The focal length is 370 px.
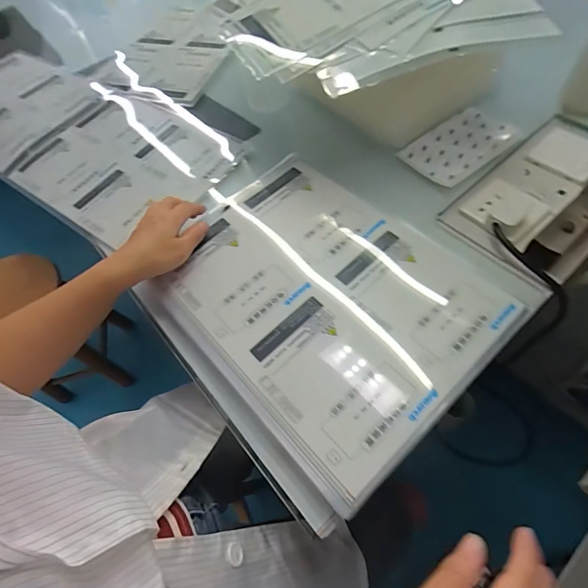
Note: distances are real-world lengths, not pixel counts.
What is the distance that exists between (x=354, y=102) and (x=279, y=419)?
38.5 centimetres

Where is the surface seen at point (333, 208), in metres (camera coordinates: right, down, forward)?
(0.055, -0.119, 0.509)

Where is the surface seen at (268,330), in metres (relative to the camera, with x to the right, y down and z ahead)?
(-0.029, 0.042, 0.421)

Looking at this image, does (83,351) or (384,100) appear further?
(83,351)

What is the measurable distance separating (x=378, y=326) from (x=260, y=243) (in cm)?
18.7

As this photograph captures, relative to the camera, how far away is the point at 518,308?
1.310 feet

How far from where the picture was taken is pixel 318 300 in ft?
1.410

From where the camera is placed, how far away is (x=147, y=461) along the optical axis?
37.7 cm

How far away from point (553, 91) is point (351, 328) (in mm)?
537

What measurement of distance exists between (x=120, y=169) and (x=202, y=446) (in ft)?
1.702

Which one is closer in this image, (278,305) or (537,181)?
(278,305)

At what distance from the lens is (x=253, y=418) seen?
389 mm

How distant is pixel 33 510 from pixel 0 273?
1117 mm

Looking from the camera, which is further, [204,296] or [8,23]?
[8,23]

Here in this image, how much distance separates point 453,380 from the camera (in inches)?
14.32

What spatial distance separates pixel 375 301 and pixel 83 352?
111.0cm

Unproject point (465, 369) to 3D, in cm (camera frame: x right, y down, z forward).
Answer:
(17.2, 7.6, 36.8)

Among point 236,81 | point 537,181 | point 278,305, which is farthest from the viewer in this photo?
point 236,81

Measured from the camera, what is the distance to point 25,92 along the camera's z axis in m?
0.853

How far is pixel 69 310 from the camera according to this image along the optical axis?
0.436 meters

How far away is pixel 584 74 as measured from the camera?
54.6 cm

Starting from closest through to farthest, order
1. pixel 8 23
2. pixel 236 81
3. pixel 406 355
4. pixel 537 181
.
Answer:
pixel 406 355 → pixel 537 181 → pixel 236 81 → pixel 8 23

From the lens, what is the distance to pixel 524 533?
271 millimetres
